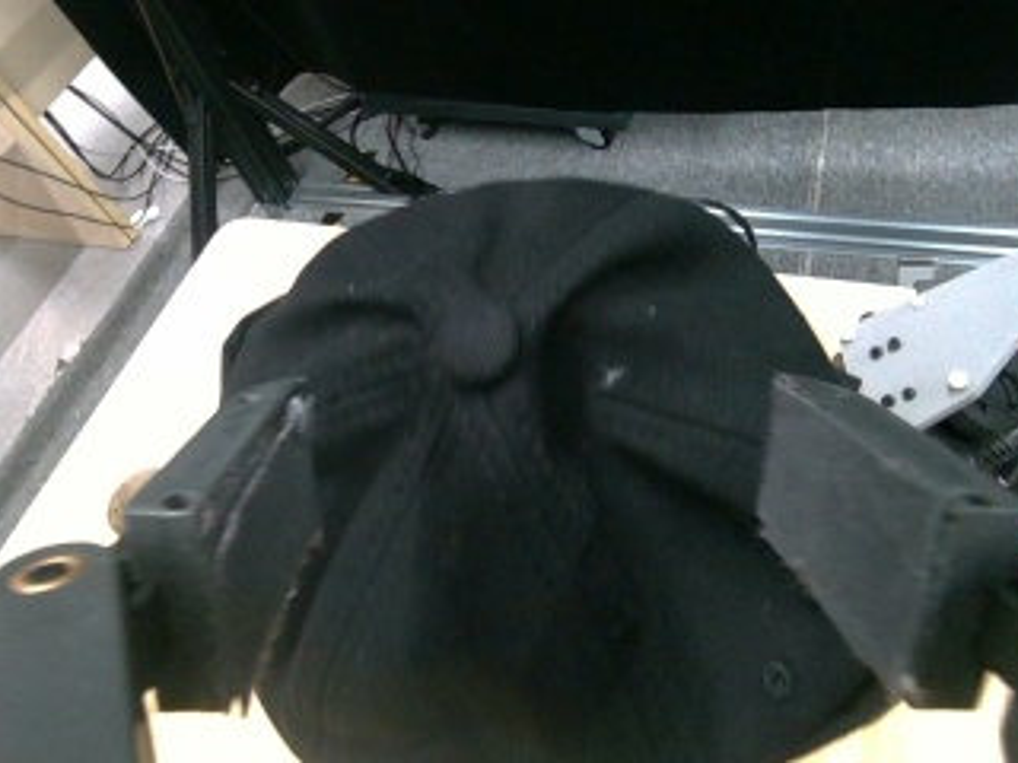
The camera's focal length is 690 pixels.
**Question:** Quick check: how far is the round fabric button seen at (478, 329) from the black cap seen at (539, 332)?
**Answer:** 12 millimetres.

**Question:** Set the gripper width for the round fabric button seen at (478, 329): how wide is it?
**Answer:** 16 millimetres.

